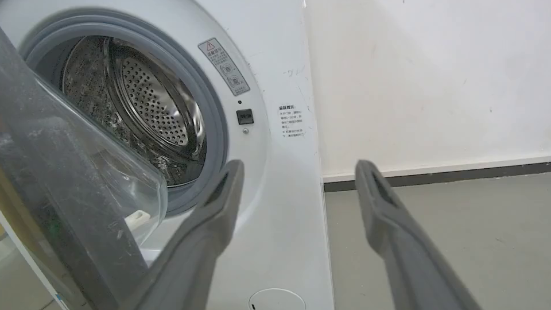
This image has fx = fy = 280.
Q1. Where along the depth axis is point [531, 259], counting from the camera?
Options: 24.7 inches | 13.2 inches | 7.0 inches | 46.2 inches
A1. 24.7 inches

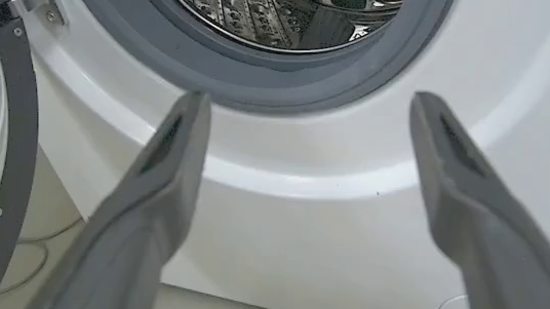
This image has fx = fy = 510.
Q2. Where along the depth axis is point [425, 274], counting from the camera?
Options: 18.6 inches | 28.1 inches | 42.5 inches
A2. 18.6 inches

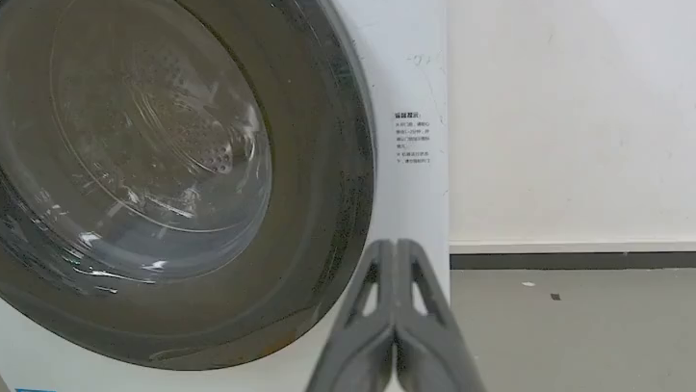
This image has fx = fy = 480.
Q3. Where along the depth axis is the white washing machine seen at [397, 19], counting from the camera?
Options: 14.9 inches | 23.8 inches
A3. 14.9 inches

